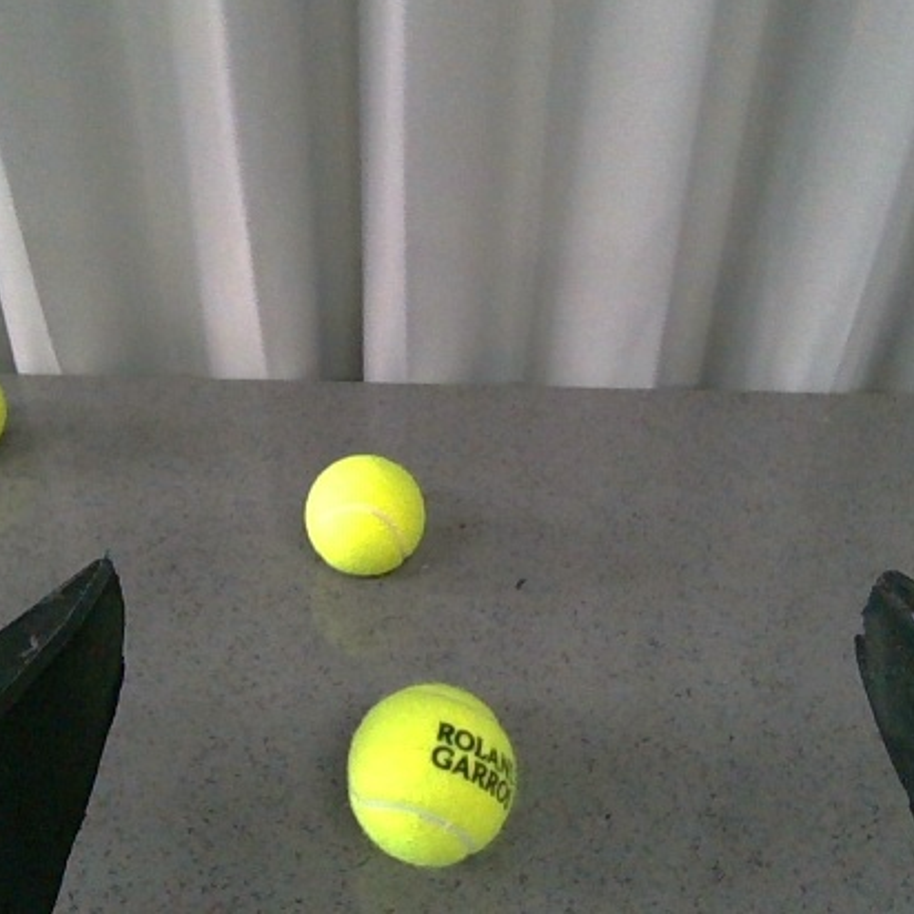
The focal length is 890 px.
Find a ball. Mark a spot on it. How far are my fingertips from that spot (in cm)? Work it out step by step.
Where the fingertips would meet: pixel (474, 590), depth ≈ 10.0 cm
Ball: pixel (431, 753), depth ≈ 33.5 cm
Forward = object depth - fingertip depth = 33.5 - 10.0 = 23.5 cm
Right of the fingertips ≈ 0.2 cm
Down from the fingertips ≈ 11.5 cm
Distance = sqrt(forward^2 + right^2 + down^2) = sqrt(23.5^2 + 0.2^2 + 11.5^2) = 26.2 cm
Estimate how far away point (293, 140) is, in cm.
61.9
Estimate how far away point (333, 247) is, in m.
0.68
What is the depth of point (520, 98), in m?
0.62
